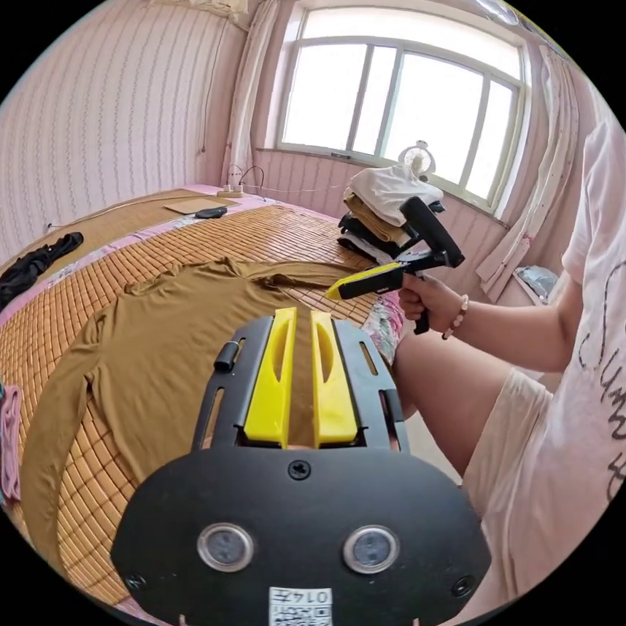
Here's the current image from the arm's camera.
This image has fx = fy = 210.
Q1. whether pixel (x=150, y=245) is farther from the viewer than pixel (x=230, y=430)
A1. Yep.

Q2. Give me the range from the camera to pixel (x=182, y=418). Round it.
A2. 0.25 m.

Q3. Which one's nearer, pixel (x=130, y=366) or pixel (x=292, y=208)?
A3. Pixel (x=130, y=366).

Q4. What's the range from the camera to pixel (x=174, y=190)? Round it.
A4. 1.36 m.

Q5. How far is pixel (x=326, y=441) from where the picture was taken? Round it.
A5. 0.06 m.

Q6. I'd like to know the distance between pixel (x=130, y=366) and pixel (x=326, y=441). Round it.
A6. 0.42 m.

